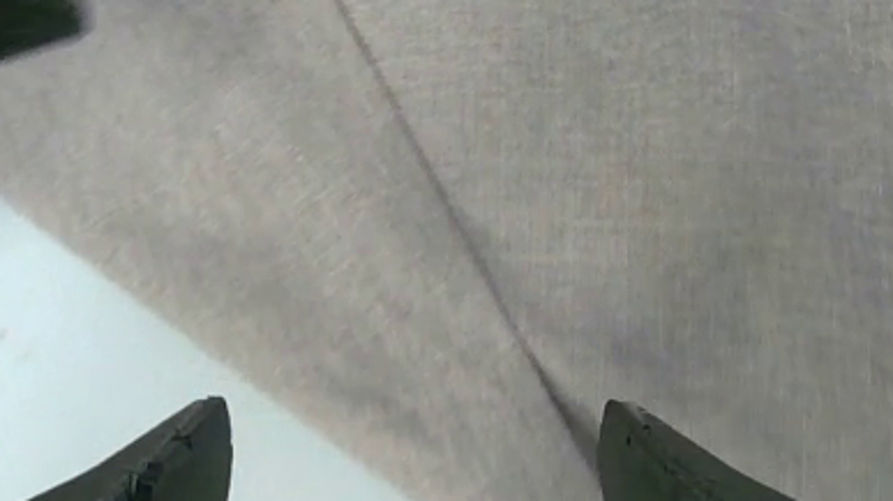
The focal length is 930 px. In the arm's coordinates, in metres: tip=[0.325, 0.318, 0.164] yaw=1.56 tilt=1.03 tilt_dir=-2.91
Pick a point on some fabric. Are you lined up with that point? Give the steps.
Fabric: pixel (511, 91)
Where the gripper would land, going straight down: (598, 392)
Error right in the picture ≈ -0.026 m
Error up in the picture ≈ 0.100 m
Picture right, in the arm's axes = (cos(yaw), sin(yaw)) = (cos(1.56), sin(1.56)) = (0.011, 1.000)
Picture up, in the arm's axes = (-sin(yaw), cos(yaw)) = (-1.000, 0.011)
Move = error right × picture right + error up × picture up = -0.026 × (0.011, 1.000) + 0.100 × (-1.000, 0.011) = (-0.100, -0.025) m
New position = tip + move = (0.325, 0.318) + (-0.100, -0.025) = (0.225, 0.293) m
Distance to move = √((-0.100)² + (-0.025)²) = 0.103 m
Lined up (within 0.02 m)? 0.103 ≥ 0.02, so no
